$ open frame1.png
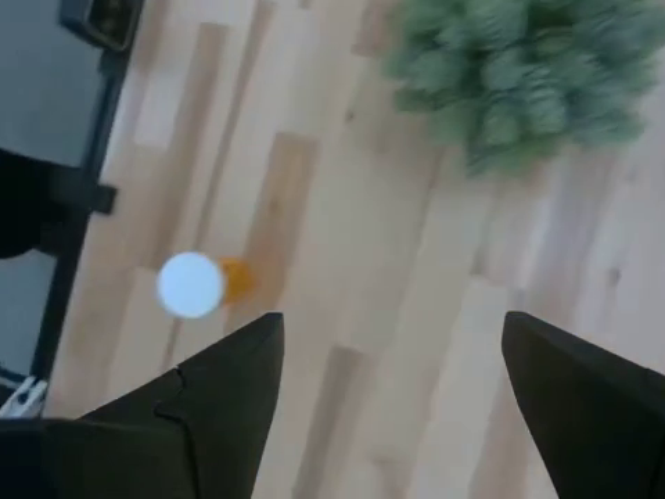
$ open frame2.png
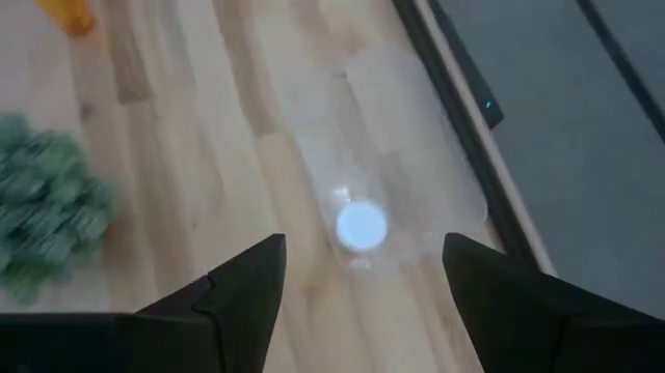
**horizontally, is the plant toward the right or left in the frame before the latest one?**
Right.

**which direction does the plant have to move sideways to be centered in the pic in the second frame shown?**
Right.

